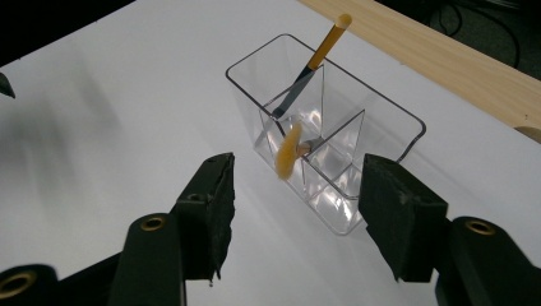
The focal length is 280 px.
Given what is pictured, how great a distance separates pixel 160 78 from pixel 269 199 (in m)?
0.227

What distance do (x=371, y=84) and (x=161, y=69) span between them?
0.268 meters

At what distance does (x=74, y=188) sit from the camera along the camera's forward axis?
29.3cm

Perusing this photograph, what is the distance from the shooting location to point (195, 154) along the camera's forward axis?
291 millimetres

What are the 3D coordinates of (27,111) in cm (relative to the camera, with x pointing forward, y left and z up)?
(36.4, 32.1, 5.6)

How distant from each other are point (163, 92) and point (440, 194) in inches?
12.59

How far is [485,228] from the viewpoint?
6.5 cm

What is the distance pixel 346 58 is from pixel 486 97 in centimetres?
16.0

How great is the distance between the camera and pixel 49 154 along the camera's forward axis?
32.2 cm

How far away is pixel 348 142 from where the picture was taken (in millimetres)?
208

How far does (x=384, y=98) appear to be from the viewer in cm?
17.1

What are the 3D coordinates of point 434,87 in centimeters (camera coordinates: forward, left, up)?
(29.3, -17.6, 7.1)

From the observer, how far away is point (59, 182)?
29.9 cm

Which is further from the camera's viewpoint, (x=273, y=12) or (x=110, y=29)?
(x=110, y=29)

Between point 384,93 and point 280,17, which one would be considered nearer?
point 384,93

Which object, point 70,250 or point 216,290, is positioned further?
point 70,250

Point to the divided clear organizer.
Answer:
[332, 158]

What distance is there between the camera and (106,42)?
0.418 metres
